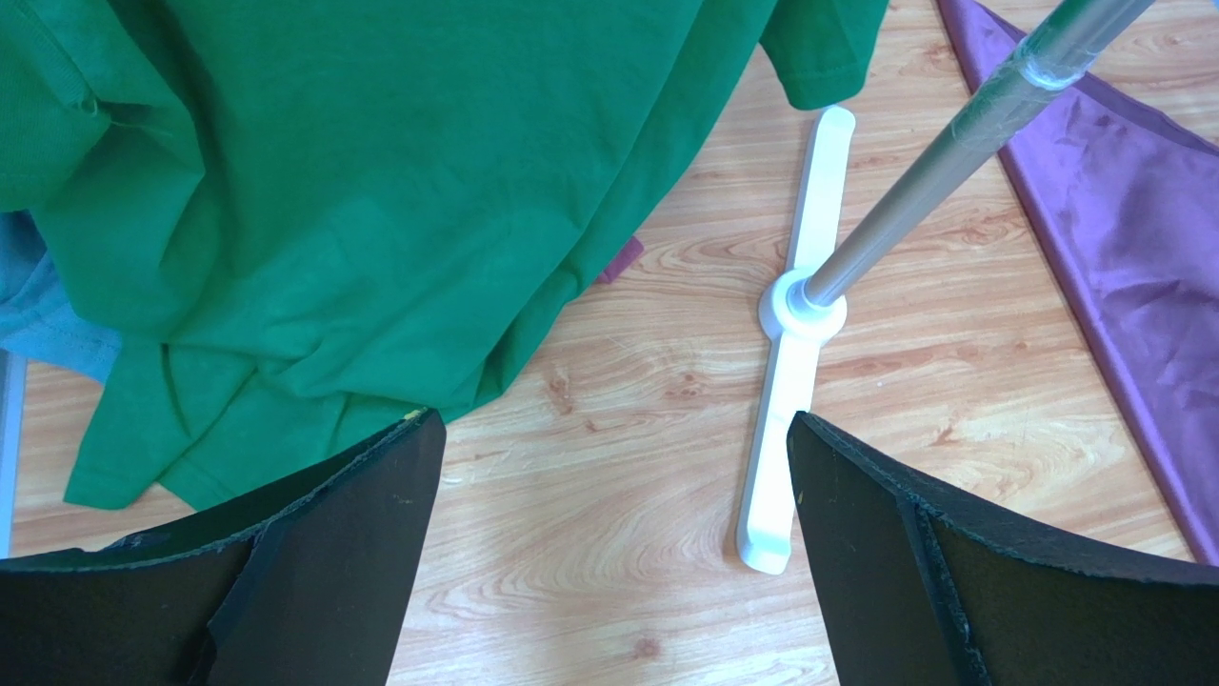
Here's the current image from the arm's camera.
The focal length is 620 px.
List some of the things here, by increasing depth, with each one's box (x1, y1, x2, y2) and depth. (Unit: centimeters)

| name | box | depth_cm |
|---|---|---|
| green cloth | [0, 0, 886, 508] | 32.5 |
| blue cloth | [0, 212, 120, 383] | 37.3 |
| metal pole stand | [736, 0, 1152, 574] | 42.9 |
| purple cloth | [939, 0, 1219, 565] | 55.2 |

